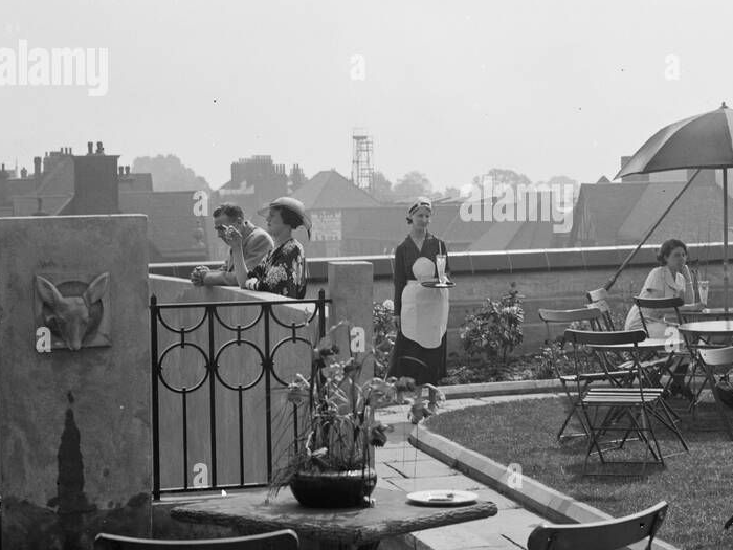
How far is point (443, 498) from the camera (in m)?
4.848
